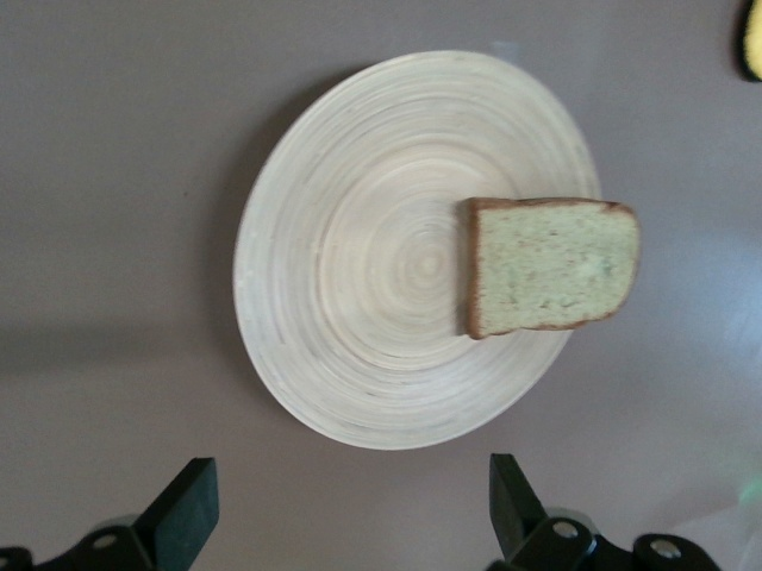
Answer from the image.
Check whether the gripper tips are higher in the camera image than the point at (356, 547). Yes.
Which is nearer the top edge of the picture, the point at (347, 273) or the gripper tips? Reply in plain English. The point at (347, 273) is closer to the top edge than the gripper tips.
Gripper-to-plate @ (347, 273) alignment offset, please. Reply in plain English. For a straight-on approach to the plate @ (347, 273), shift the end effector 0.018m to the left and 0.059m up.
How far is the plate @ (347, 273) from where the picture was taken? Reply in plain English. The plate @ (347, 273) appears at a camera distance of 0.345m.
